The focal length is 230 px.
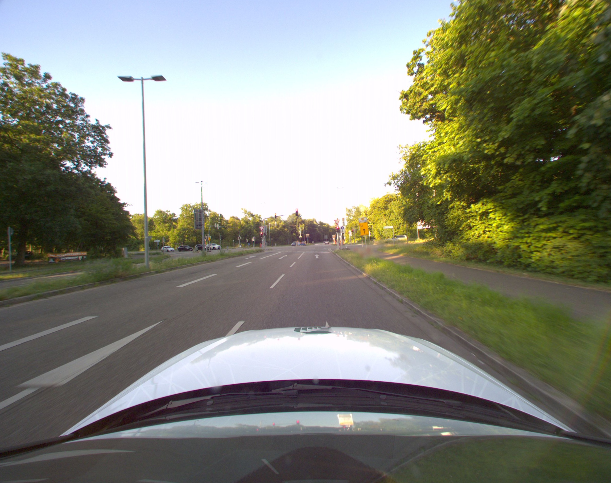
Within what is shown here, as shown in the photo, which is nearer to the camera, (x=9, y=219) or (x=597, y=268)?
(x=597, y=268)

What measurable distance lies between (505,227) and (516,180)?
1854mm

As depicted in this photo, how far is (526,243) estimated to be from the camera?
26.9 ft

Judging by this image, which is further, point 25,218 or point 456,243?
point 25,218

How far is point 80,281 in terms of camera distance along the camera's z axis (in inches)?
327

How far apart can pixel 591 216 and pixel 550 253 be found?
1392 mm

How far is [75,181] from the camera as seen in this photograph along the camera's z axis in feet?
71.7

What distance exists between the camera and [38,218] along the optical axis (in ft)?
60.1

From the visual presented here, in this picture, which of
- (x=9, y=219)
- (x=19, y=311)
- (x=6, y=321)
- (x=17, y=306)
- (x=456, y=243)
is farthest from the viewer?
(x=9, y=219)

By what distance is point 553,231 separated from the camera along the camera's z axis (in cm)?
728

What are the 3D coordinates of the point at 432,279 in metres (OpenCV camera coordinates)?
(3.45, 1.09, 6.42)

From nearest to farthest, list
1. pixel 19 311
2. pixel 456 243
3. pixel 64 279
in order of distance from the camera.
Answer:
pixel 19 311, pixel 64 279, pixel 456 243

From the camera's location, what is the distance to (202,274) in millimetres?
10746

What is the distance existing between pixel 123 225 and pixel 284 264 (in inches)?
1035

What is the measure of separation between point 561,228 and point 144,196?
1724 centimetres

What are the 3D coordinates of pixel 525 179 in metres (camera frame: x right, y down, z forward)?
(7.19, -1.98, 7.62)

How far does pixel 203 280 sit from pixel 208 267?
483 centimetres

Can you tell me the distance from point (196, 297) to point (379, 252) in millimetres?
18542

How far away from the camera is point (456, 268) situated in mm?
9486

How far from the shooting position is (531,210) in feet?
25.2

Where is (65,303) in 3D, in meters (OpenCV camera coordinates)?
(-6.40, 1.65, 6.00)

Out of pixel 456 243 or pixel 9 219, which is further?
pixel 9 219

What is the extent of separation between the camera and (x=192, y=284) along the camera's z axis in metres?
8.39
